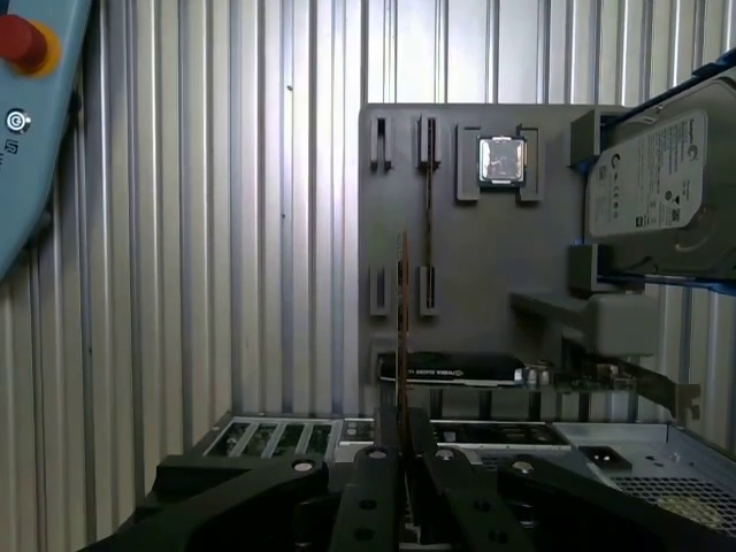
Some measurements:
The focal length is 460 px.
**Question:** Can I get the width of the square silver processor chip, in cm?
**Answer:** 3.5

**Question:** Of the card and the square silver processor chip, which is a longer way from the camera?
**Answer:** square silver processor chip

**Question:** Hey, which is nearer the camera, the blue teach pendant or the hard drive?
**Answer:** hard drive

